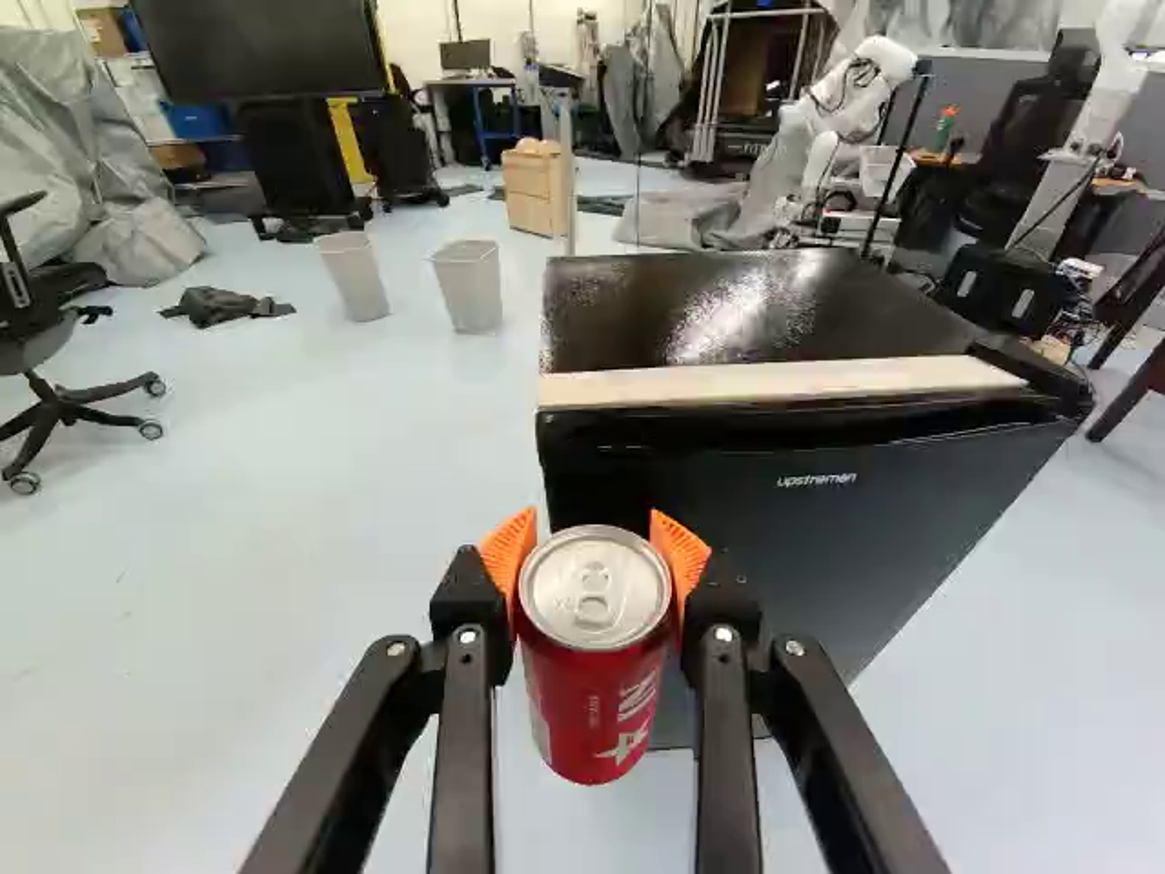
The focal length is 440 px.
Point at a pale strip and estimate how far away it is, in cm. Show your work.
Location: (783, 381)
Edges: (537, 391), (1008, 373)
Apparent span = √((1008 − 537)² + (391 − 373)²) = 471 px
Real span ≈ 42.6 cm
Depth = focal length × real span ÷ apparent span = 440 × 42.6 ÷ 471 = 39.8 cm
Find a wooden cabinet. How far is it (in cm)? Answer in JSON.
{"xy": [532, 192], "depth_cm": 335.2}
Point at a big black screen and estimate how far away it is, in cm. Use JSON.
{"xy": [257, 48], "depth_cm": 267.2}
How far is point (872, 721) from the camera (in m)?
0.90
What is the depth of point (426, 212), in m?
4.22
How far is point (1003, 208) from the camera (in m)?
1.94
